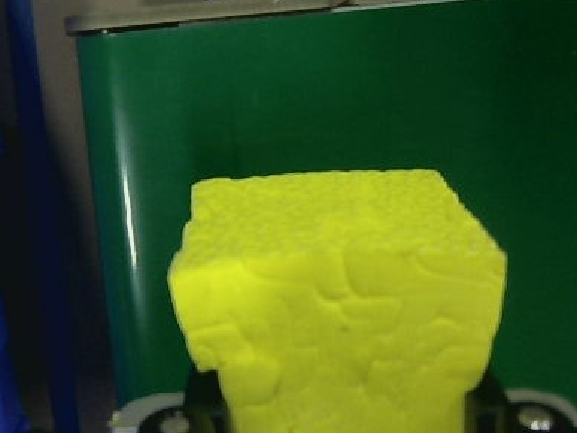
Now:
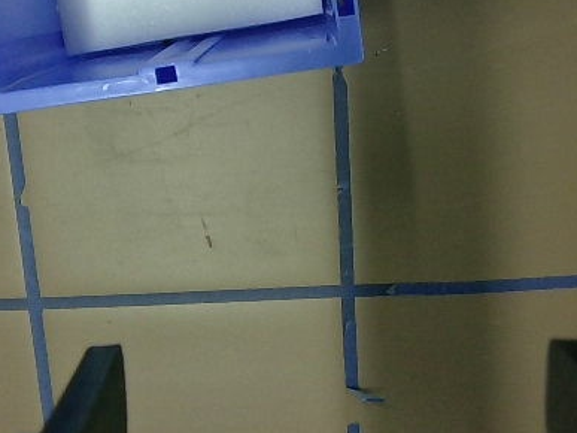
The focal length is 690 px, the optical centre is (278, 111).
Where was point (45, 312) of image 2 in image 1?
out of view
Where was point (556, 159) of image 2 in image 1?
out of view
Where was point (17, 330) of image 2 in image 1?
out of view
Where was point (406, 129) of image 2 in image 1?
out of view
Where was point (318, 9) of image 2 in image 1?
out of view
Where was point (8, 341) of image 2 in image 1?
out of view
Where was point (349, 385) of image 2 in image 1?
out of view
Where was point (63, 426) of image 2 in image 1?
on the gripper
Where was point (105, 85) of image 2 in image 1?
out of view
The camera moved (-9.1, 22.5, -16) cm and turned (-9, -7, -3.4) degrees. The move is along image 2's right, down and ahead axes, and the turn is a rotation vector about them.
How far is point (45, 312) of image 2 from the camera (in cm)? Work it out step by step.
Same point in image 1: out of view, so can't triangulate
Estimated depth: about 53.7 cm
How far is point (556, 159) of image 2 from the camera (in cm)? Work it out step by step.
Same point in image 1: out of view, so can't triangulate
Estimated depth: about 49.4 cm
